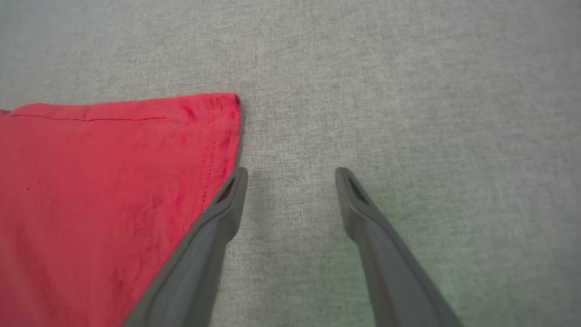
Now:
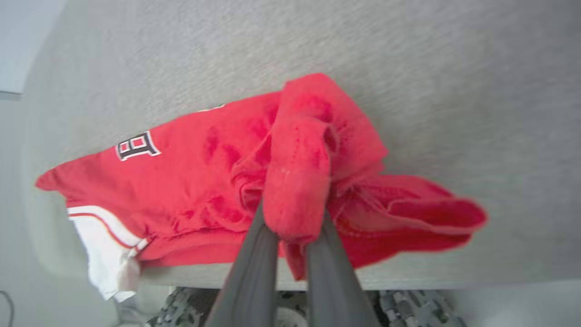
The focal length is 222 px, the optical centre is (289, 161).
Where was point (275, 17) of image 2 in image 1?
[327, 129]
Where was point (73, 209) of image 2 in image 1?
out of view
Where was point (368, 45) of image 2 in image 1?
[457, 216]
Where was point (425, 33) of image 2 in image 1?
[531, 227]
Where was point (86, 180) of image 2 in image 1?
out of view
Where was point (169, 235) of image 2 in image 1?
out of view
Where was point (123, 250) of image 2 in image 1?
out of view
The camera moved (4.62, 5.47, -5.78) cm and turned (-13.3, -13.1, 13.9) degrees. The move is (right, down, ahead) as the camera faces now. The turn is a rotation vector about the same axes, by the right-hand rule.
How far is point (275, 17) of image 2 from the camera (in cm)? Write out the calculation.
Same point in image 1: (327, 129)
Lens distortion: small
Without the rotation = (327, 129) rotated by (13.3, 13.1, -13.9) degrees = (370, 53)
Parallax in x = 370 - 275 = 95 px
Pixels from centre = 370 - 289 = 81 px
Depth = (focal length * move right - pixels from centre * move ahead) / parallax = (222 * 4.62 - 81 * (-5.78)) / 95 = (1025.64 - (-468.18)) / 95 = 1493.82 / 95 = 15.7 cm
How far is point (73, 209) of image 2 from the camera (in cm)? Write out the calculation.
Same point in image 1: out of view, so can't triangulate
Depth by eye: about 27.3 cm
